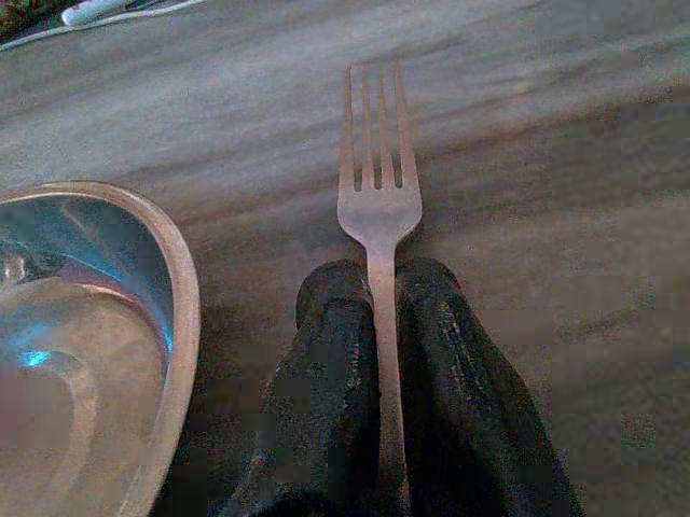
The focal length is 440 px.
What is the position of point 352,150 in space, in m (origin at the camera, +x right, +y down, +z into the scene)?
(0.003, -0.033, 0.141)

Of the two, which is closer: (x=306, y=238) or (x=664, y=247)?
(x=664, y=247)

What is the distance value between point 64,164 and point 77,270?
8.3 centimetres

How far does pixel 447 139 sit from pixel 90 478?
0.428 feet

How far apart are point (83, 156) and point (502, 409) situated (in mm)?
192

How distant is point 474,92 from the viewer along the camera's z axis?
5.90 inches

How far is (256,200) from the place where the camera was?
138 mm

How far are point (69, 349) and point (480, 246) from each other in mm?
113

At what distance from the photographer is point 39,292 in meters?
0.13

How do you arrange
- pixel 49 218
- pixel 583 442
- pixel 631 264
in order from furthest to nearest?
pixel 49 218 → pixel 631 264 → pixel 583 442

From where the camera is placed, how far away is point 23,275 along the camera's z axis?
0.12 m

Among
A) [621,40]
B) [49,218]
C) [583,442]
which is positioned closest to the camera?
[583,442]

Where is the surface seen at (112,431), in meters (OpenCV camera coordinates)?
(-0.055, 0.043, 0.103)

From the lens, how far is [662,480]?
7.0 centimetres

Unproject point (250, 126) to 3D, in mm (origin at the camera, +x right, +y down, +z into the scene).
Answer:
(-36, -49, 169)

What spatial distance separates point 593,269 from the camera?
0.321 ft

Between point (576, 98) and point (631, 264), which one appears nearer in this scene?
point (631, 264)

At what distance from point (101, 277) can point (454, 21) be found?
0.566 ft

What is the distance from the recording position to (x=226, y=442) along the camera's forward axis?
89 millimetres

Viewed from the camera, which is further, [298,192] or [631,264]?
[298,192]

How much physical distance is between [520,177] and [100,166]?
0.16m

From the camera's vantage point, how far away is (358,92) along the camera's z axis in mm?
165

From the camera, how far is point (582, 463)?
0.07 m
